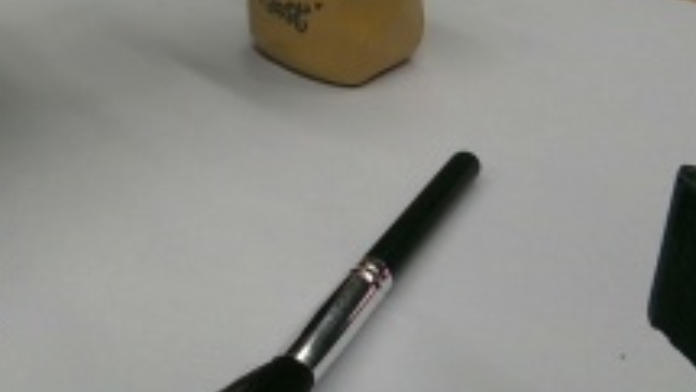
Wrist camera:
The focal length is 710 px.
- d(the black brush at (351, 299), point (581, 89)): 181 mm
- the black brush at (351, 299) camera depth: 201 mm
- point (218, 186)-point (581, 89) closer to camera: Point (218, 186)
- point (594, 299) z distance from camera: 223 mm
